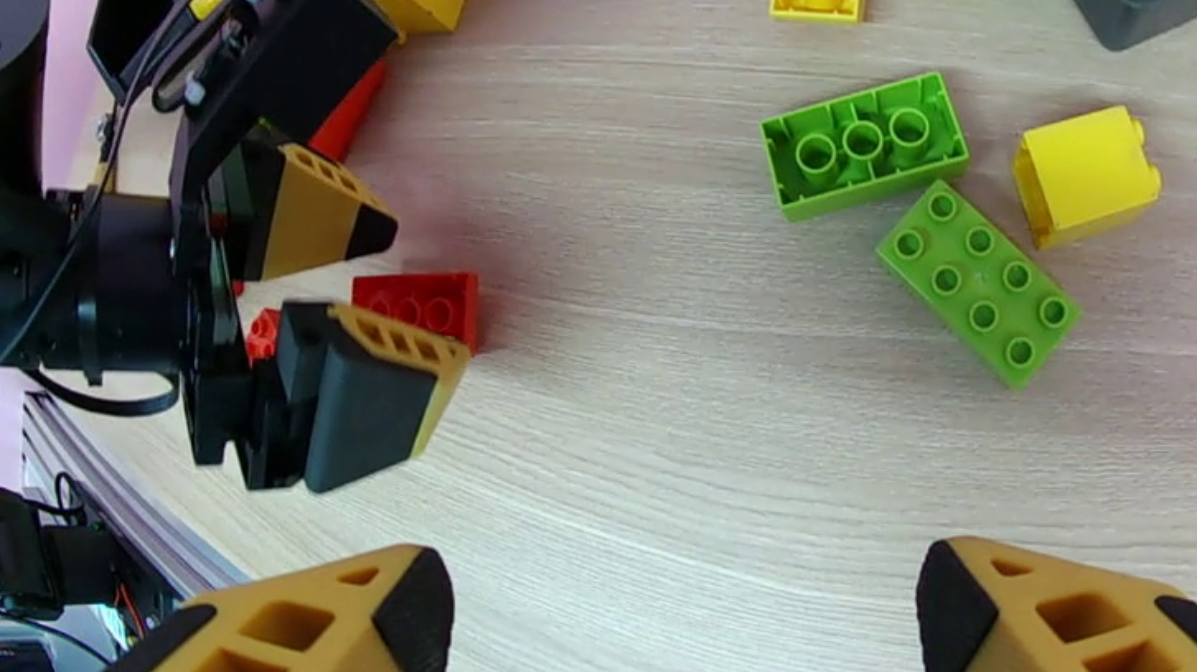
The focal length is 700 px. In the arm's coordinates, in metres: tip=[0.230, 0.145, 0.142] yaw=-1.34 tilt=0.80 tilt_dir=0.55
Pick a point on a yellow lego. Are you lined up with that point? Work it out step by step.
Yellow lego: pixel (1085, 177)
Where the gripper would land, going straight down: (811, 496)
Gap right in the image ≈ 0.094 m
Gap up in the image ≈ 0.090 m
Image right, in the arm's axes = (cos(yaw), sin(yaw)) = (cos(-1.34), sin(-1.34)) = (0.229, -0.973)
Image up, in the arm's axes = (-sin(yaw), cos(yaw)) = (0.973, 0.229)
Move = gap right × image right + gap up × image up = 0.094 × (0.229, -0.973) + 0.090 × (0.973, 0.229) = (0.109, -0.071) m
Target = tip + move = (0.230, 0.145) + (0.109, -0.071) = (0.339, 0.074) m
Distance to move = √(0.109² + (-0.071)²) = 0.130 m
Lined up (within 0.02 m)? 0.130 ≥ 0.02, so no
